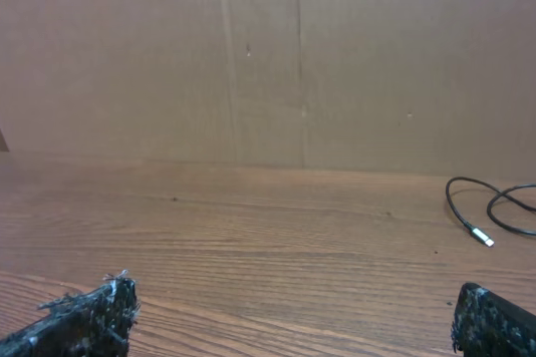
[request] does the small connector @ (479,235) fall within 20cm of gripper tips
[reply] No
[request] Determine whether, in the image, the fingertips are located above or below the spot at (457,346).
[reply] Above
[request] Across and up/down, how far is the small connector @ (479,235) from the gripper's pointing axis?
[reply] 22.9cm right, 16.7cm down
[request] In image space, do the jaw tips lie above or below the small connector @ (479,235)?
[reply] Below
